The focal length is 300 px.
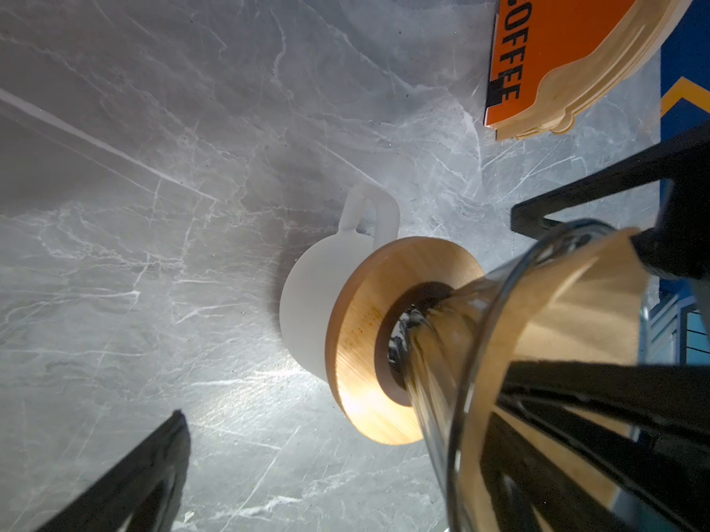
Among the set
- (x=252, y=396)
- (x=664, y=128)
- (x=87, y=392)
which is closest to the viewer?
(x=87, y=392)

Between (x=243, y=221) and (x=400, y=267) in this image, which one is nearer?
(x=400, y=267)

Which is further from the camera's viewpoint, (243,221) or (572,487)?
(243,221)

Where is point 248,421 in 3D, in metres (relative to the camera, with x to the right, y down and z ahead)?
(-0.079, 0.106, 0.215)

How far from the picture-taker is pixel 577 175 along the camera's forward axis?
377 mm

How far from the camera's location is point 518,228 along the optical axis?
0.577 feet

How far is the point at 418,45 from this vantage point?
241 mm

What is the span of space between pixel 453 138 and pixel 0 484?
376 mm

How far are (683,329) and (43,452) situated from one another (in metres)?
0.897

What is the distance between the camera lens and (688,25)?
0.453m

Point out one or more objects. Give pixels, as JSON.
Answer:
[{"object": "dripper", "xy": [431, 377]}]

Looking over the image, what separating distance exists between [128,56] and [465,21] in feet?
0.850

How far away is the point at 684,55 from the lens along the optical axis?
466 mm

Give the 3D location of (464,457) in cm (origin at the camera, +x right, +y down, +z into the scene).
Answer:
(2.6, 4.3, 7.4)

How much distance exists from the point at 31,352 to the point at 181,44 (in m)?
0.180

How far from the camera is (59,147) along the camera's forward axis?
14.3cm

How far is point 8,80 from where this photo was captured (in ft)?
0.427

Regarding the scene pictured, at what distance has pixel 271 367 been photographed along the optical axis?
21.8 cm
